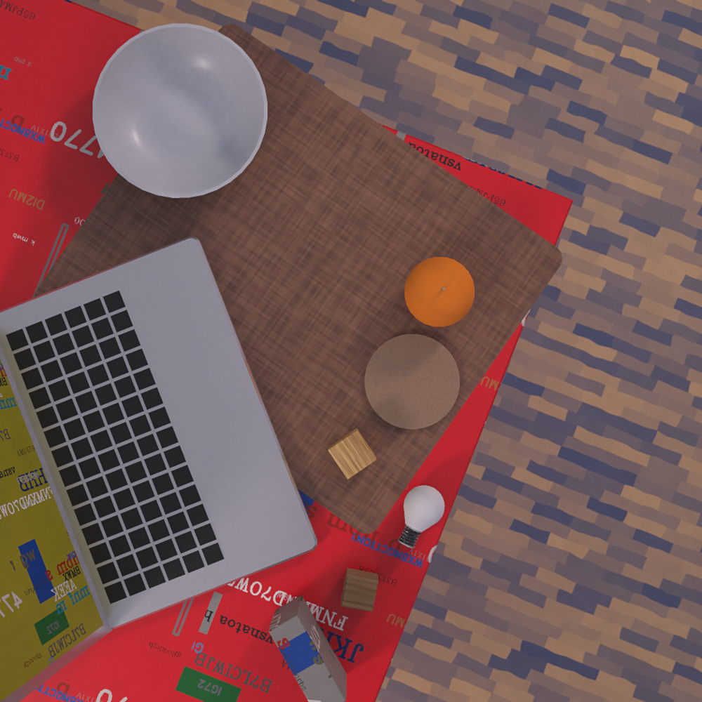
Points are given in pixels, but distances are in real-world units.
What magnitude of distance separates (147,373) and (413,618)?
3.376 ft

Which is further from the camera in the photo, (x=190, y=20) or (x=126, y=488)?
(x=190, y=20)

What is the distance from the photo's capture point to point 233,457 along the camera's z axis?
0.856 metres

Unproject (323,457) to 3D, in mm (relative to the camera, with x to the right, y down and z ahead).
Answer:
(-25, 98, 868)

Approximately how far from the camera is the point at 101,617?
847mm

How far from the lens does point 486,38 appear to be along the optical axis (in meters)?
1.739

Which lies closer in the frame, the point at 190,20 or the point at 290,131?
the point at 290,131

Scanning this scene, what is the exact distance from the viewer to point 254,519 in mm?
855

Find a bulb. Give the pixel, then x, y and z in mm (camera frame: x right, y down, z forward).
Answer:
[420, 512], at (62, 143, 832)

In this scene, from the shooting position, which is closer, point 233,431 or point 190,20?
point 233,431

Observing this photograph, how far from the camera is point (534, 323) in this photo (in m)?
1.730

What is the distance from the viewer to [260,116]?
84.2cm

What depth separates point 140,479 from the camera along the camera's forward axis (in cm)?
85.5

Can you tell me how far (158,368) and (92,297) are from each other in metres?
0.089

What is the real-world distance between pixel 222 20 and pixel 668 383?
3.486ft

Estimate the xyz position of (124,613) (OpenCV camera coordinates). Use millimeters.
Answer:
(-206, 238, 854)

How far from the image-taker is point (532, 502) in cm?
172.5

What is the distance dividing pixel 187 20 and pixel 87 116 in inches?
37.52
